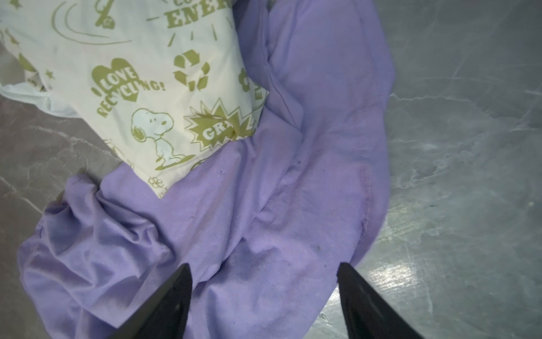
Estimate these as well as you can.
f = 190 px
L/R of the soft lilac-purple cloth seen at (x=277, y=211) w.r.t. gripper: right
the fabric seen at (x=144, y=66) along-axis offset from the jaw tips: 10.4 cm
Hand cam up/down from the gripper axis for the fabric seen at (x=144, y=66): up
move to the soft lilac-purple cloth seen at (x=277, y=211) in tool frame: 1.5 cm right, 4.2 cm down and 9.4 cm forward
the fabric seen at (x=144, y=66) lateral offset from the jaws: 9.2 cm left
